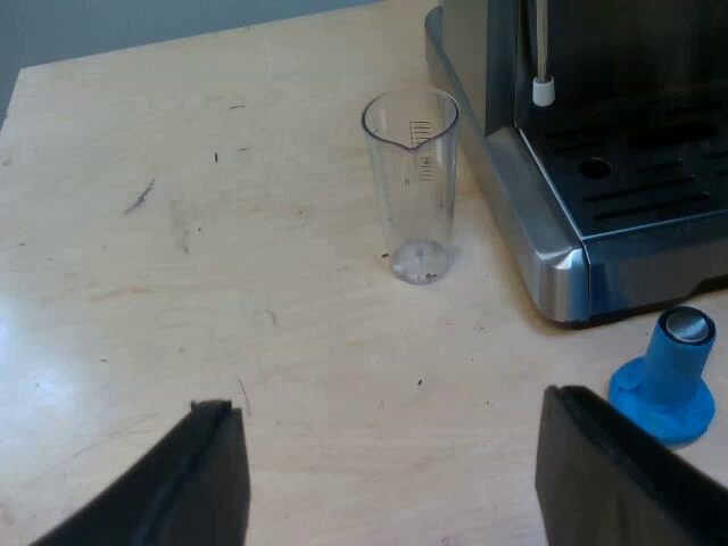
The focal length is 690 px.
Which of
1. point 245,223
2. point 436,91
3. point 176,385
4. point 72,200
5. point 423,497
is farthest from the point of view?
point 72,200

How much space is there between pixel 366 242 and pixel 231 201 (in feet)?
0.378

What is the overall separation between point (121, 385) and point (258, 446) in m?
0.099

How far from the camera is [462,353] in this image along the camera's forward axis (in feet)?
1.313

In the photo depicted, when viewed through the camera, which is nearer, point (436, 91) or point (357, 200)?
point (436, 91)

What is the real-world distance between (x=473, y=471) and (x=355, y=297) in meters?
0.138

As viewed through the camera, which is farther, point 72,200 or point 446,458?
point 72,200

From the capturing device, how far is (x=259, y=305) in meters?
0.441

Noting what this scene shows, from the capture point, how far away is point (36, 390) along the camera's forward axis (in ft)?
1.362

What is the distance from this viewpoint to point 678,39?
42.5cm

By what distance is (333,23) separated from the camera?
2.222ft

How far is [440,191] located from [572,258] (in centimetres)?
8.1

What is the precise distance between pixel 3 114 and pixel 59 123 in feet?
0.465

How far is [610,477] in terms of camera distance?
9.0cm

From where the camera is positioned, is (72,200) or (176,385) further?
(72,200)

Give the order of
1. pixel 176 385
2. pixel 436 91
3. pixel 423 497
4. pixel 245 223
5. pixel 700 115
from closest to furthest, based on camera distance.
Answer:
pixel 423 497
pixel 436 91
pixel 176 385
pixel 700 115
pixel 245 223

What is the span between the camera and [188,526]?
88 mm

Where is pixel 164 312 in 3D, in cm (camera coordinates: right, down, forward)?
(-13.5, 1.4, 44.6)

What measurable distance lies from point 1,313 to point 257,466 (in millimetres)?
223

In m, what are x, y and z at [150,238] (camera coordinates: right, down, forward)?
(-0.159, -0.037, 0.496)

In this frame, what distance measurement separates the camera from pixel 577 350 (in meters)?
0.394

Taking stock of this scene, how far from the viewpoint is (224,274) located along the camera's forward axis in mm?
463

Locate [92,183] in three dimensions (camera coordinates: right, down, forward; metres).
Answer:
(-0.221, -0.084, 0.546)
